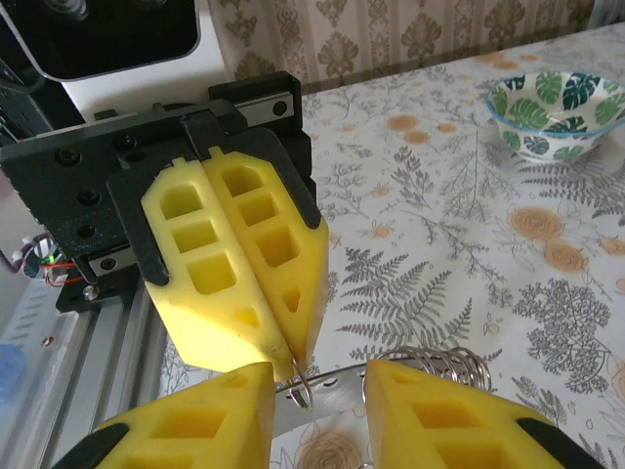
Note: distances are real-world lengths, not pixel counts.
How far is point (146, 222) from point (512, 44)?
2.487ft

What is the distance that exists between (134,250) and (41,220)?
0.048 m

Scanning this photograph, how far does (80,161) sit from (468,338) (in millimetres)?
247

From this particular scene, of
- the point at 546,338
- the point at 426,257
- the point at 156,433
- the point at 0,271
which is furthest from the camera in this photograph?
the point at 0,271

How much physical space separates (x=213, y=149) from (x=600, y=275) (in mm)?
296

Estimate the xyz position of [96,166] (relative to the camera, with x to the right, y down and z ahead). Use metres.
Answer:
(-0.068, -0.021, 0.117)

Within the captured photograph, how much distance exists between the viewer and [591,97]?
1.227 feet

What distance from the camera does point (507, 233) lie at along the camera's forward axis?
32.2 cm

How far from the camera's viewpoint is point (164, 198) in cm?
10.4

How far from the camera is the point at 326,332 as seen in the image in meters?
0.283

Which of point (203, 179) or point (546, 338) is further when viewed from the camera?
point (546, 338)

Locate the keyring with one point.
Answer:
(430, 364)

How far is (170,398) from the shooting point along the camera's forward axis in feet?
0.237

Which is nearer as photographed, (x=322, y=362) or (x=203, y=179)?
(x=203, y=179)

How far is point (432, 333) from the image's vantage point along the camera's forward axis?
268 mm

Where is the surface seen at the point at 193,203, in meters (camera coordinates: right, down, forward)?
(-0.035, -0.009, 0.110)

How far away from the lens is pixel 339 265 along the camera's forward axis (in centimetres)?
32.8

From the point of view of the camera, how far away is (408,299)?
29.1cm
